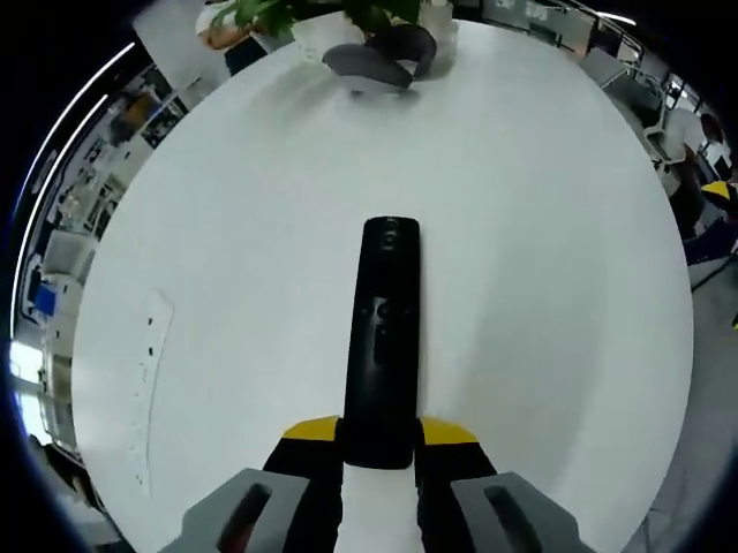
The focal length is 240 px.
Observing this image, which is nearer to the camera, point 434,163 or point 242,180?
point 434,163

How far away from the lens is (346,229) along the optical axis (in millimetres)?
177

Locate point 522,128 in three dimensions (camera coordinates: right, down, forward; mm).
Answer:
(162, -191, 195)

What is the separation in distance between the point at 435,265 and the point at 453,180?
0.081 meters

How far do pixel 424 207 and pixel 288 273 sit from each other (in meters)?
0.113

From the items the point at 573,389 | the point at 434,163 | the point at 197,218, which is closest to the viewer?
the point at 573,389

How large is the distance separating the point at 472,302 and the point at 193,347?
9.08 inches

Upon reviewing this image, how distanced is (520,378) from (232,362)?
0.677ft

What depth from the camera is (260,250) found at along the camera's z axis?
183 mm

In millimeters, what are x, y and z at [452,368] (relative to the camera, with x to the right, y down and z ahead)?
(44, 44, 141)

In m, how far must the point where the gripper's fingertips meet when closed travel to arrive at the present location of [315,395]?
0.048

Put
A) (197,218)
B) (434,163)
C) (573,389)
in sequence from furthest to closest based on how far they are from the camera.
(197,218) > (434,163) > (573,389)

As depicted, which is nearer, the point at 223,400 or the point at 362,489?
the point at 362,489

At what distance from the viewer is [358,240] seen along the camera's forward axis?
17.3 centimetres

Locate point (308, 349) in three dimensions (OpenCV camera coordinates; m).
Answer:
(-0.048, 0.036, 0.155)

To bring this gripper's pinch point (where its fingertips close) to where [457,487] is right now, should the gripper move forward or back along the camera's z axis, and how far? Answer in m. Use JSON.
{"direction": "back", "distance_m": 0.072}

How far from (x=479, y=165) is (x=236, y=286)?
232mm

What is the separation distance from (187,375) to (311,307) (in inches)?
5.61

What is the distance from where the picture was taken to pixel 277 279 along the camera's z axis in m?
0.172

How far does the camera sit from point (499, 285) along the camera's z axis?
0.152 m

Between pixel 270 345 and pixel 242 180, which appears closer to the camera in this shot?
pixel 270 345

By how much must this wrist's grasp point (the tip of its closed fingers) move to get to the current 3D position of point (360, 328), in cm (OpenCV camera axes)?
(-0.8, -3.3, 0.3)

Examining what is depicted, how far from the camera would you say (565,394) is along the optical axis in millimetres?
123

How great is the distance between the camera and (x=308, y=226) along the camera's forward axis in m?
0.182

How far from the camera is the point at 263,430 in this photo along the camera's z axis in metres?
0.142

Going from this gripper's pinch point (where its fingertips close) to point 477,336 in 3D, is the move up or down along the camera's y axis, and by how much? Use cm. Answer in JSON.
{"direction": "up", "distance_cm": 2.4}

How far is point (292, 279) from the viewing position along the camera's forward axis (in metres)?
0.171
